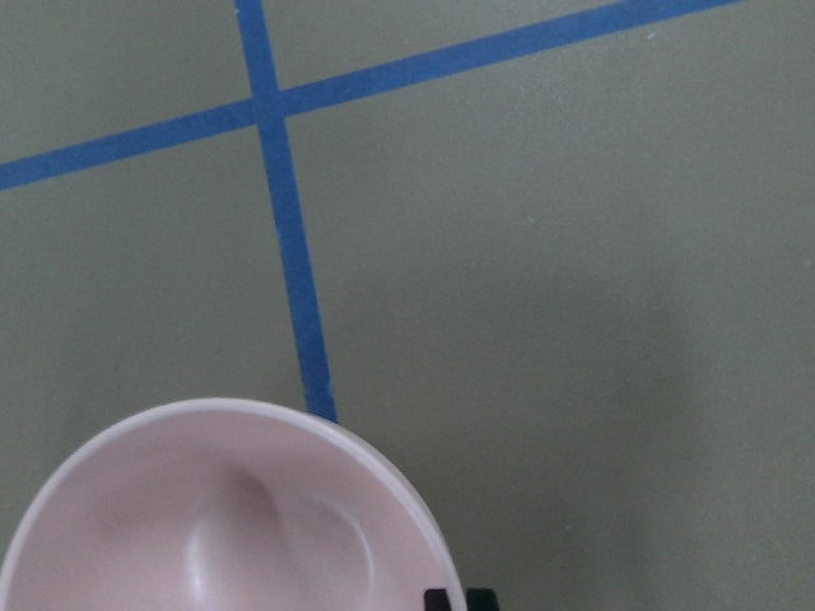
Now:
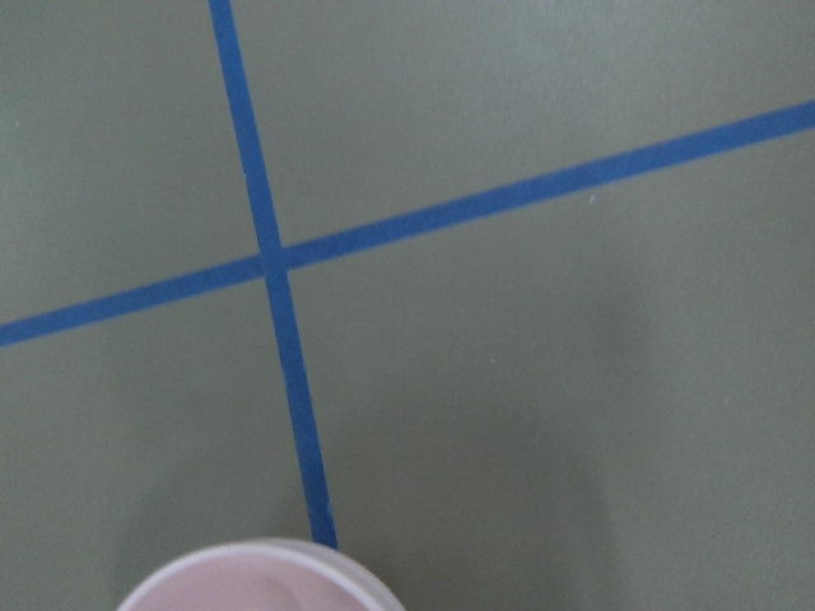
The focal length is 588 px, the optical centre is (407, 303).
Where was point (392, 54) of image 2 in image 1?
out of view
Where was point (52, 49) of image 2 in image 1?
out of view
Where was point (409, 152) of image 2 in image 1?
out of view
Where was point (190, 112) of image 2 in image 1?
out of view
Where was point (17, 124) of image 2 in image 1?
out of view
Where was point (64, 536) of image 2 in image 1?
[3, 363]
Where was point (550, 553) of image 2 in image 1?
[659, 361]
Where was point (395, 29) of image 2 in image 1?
out of view
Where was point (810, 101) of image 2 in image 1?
out of view
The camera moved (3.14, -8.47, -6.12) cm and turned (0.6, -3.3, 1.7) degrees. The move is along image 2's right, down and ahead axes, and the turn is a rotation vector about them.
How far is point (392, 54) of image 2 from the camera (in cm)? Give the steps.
Match in image 1: out of view, so can't triangulate
Depth ≈ 27.0 cm
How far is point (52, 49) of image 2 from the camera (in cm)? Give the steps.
Match in image 1: out of view, so can't triangulate
Depth ≈ 29.3 cm
